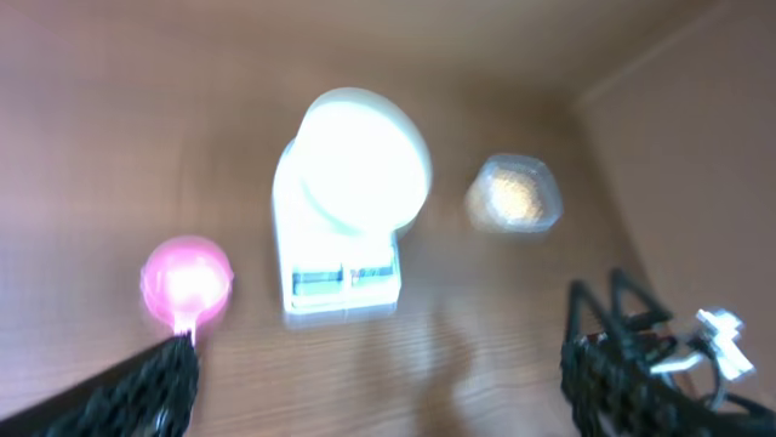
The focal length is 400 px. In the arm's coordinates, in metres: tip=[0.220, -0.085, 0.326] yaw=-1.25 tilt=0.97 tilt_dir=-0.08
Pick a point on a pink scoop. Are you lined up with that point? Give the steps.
Pink scoop: pixel (187, 274)
Going straight down, the gripper lands at: (204, 379)
Offset right in the picture ≈ -0.034 m
Offset up in the picture ≈ 0.094 m
Picture right, in the arm's axes = (cos(yaw), sin(yaw)) = (cos(-1.25), sin(-1.25)) = (0.315, -0.949)
Picture up, in the arm's axes = (-sin(yaw), cos(yaw)) = (0.949, 0.315)
Move = offset right × picture right + offset up × picture up = -0.034 × (0.315, -0.949) + 0.094 × (0.949, 0.315) = (0.078, 0.062) m
New position = tip + move = (0.220, -0.085) + (0.078, 0.062) = (0.298, -0.023) m
Distance to move = √(0.078² + 0.062²) = 0.100 m
Lined up (within 0.02 m)? 0.100 ≥ 0.02, so no
